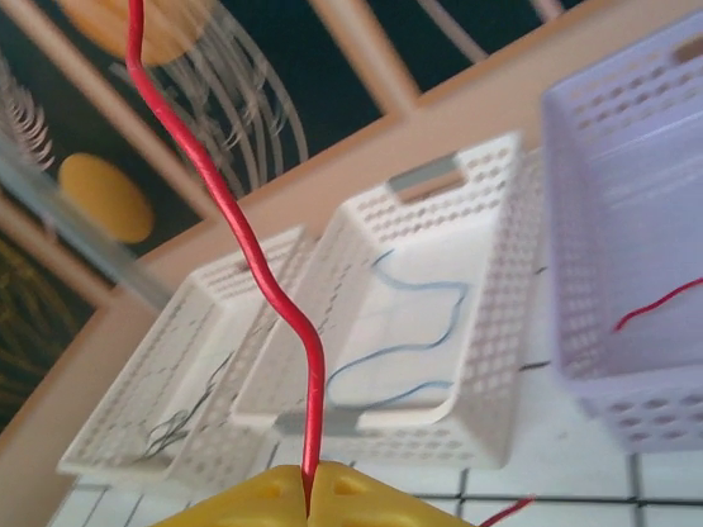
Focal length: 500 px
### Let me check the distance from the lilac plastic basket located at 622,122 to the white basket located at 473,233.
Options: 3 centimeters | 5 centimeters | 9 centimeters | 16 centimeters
16 centimeters

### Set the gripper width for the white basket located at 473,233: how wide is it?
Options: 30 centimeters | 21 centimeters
21 centimeters

